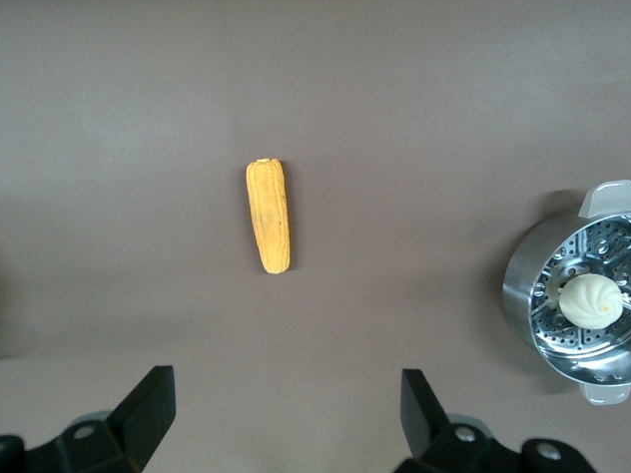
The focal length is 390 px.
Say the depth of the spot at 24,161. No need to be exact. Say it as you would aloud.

five hundred forty-five millimetres

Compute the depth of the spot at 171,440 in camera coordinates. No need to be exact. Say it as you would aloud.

six hundred thirty-four millimetres

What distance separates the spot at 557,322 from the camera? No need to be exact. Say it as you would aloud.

five hundred eighty-three millimetres

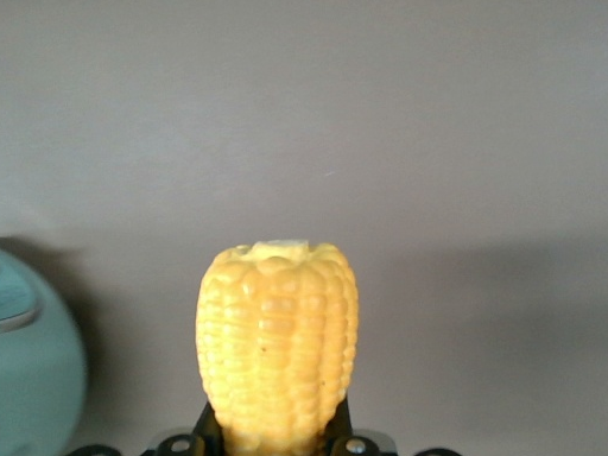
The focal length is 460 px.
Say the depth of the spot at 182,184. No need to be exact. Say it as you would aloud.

four hundred twenty-three millimetres

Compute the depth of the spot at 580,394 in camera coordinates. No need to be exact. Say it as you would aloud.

three hundred ninety millimetres

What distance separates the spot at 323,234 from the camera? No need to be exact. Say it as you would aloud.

four hundred nine millimetres

